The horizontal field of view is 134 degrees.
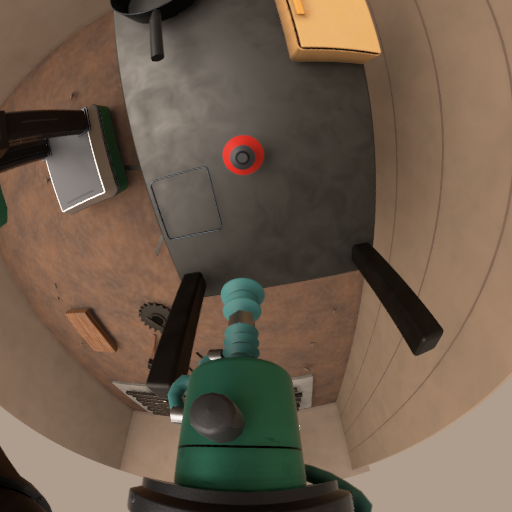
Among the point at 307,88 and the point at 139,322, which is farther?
the point at 139,322

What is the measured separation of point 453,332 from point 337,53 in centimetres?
102.2

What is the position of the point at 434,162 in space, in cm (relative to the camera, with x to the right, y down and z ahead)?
(70.3, -36.8, 60.5)

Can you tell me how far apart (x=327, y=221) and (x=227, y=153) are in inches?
10.81

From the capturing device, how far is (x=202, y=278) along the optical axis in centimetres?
51.4

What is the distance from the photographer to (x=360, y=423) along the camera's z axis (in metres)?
1.725

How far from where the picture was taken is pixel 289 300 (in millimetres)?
1662

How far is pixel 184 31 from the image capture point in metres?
0.245

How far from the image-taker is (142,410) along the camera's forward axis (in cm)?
305.7

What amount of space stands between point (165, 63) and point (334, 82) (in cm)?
33.0

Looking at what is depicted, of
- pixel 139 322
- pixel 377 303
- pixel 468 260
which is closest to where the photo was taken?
pixel 468 260

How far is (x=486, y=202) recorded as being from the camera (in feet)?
1.307

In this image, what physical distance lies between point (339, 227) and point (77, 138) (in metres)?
1.297

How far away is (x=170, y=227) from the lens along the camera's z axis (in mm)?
456

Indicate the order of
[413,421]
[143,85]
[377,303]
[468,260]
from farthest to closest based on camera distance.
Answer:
[377,303]
[413,421]
[468,260]
[143,85]

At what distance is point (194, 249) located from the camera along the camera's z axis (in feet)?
1.593

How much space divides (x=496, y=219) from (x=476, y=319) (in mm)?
366

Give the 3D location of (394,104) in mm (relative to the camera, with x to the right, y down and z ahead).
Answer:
(649, -710, 708)

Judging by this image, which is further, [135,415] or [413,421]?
[135,415]

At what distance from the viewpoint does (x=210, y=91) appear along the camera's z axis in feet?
1.053

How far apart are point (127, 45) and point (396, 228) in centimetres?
131.9

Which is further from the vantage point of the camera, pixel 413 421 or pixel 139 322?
pixel 139 322

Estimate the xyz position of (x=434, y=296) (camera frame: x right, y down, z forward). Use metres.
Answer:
(0.807, 0.183, 0.749)
